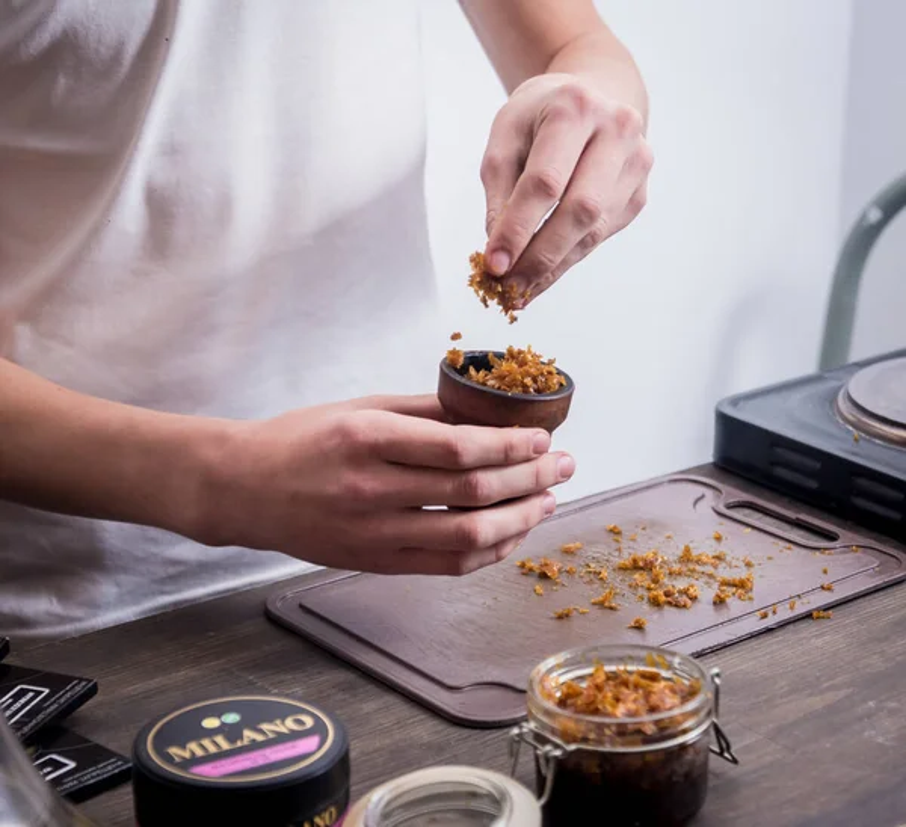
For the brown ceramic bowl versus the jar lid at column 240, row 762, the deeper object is the brown ceramic bowl.
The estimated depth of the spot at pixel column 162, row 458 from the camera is 44.0 in.
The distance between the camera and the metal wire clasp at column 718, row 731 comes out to 38.5 in.
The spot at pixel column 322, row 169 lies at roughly 53.5 in from the camera.
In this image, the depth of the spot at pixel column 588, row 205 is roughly 46.1 in.
